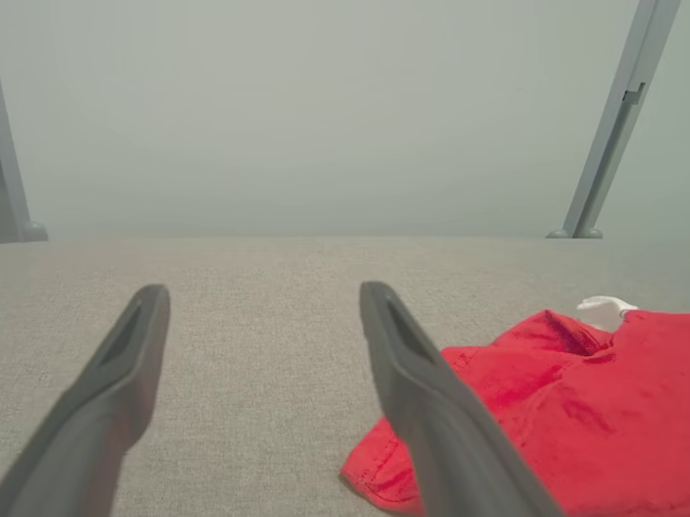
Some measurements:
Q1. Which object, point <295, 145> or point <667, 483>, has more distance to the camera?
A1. Point <295, 145>.

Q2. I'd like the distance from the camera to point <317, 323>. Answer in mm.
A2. ~389 millimeters.

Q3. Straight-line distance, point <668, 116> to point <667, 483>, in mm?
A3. ~810 millimeters.

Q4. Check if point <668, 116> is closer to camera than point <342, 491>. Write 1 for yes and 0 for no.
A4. 0

